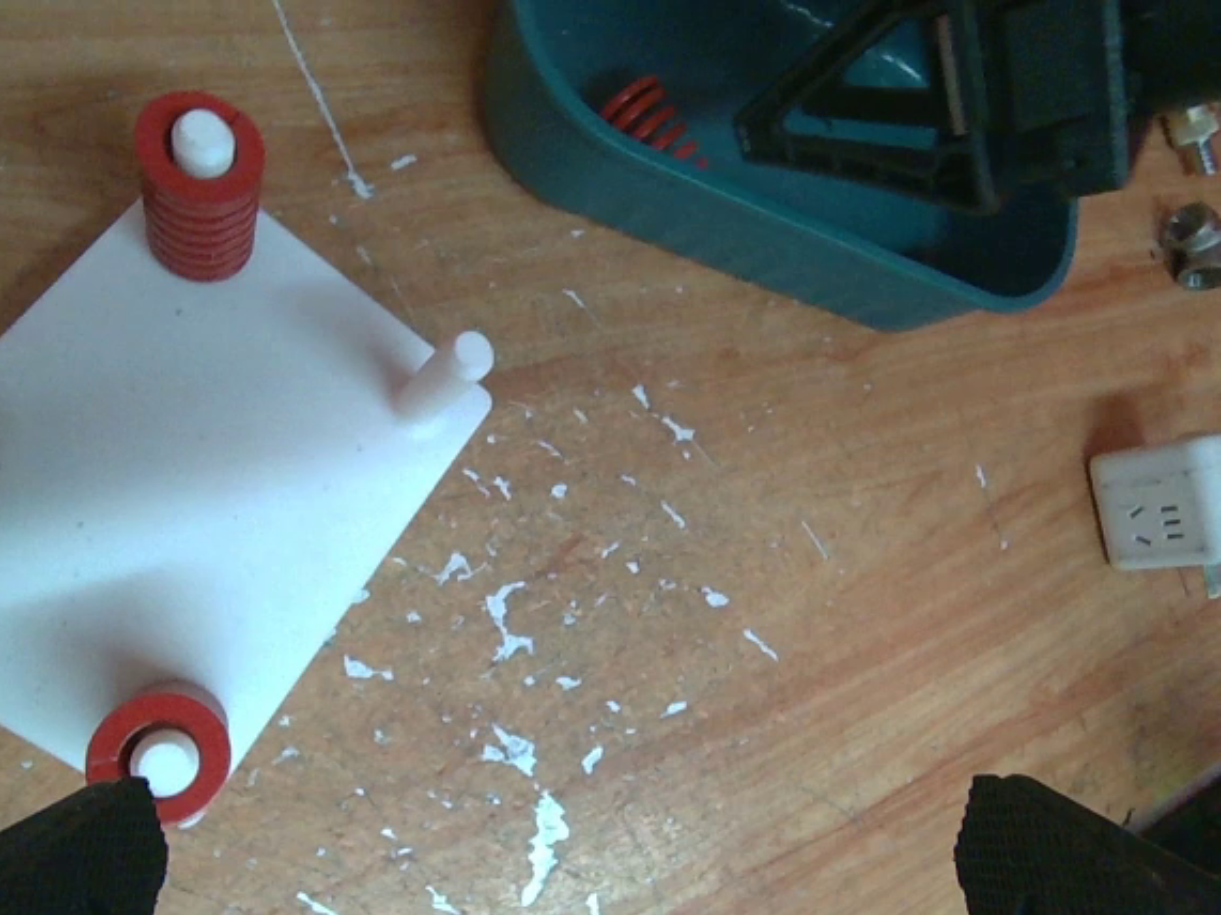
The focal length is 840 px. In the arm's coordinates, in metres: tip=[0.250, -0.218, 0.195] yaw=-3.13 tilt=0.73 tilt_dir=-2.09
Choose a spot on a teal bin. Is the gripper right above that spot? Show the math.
Teal bin: at (708, 204)
Spot straight below the gripper: (323, 723)
Offset right in the picture ~ 0.109 m
Offset up in the picture ~ 0.167 m
Picture right, in the arm's axes = (cos(yaw), sin(yaw)) = (cos(-3.13), sin(-3.13)) = (-1.000, -0.012)
Picture up, in the arm's axes = (-sin(yaw), cos(yaw)) = (0.012, -1.000)
Move = offset right * picture right + offset up * picture up = 0.109 * (-1.000, -0.012) + 0.167 * (0.012, -1.000) = (-0.107, -0.168) m
New position = tip + move = (0.250, -0.218) + (-0.107, -0.168) = (0.143, -0.386) m
Length of the move = sqrt((-0.107)**2 + (-0.168)**2) = 0.199 m
Lined up (within 0.02 m)? 0.199 >= 0.02, so no
